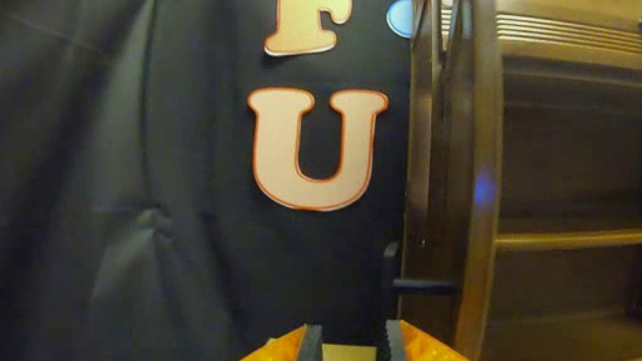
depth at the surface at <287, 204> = 0.98 m.
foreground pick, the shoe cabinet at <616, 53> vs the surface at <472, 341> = The surface at <472, 341>.
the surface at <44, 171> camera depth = 0.65 m.
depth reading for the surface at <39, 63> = 0.60 m.
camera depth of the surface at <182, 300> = 0.96 m.
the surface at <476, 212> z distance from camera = 0.15 m.
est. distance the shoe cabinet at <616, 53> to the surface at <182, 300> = 1.08 m.
